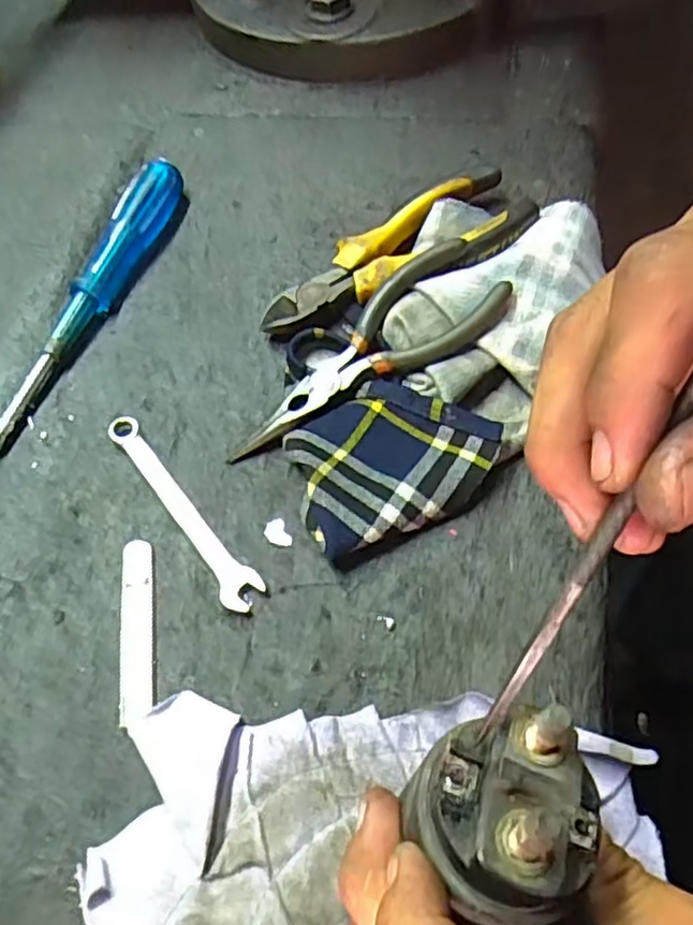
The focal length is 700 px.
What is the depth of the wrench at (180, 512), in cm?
30.8
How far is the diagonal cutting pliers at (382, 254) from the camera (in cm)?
36.8
